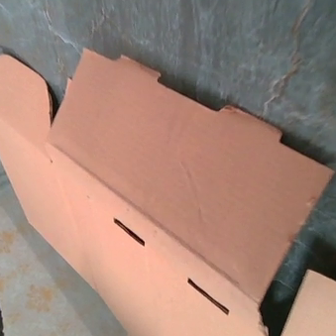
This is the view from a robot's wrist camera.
Of the grey marbled worktop at (300, 22) and the salmon-orange die-cut card sheet at (171, 220), the one nearer the lens is the grey marbled worktop.
The direct distance between the grey marbled worktop at (300, 22) and the salmon-orange die-cut card sheet at (171, 220) works out to 68 millimeters.
Taking depth into account, pixel (265, 110) and pixel (109, 94) are 62 millimeters apart.
Out of pixel (104, 267) and pixel (285, 45), closest to the camera is pixel (285, 45).
Checking pixel (265, 110) against pixel (109, 94), the one with less depth is pixel (265, 110).
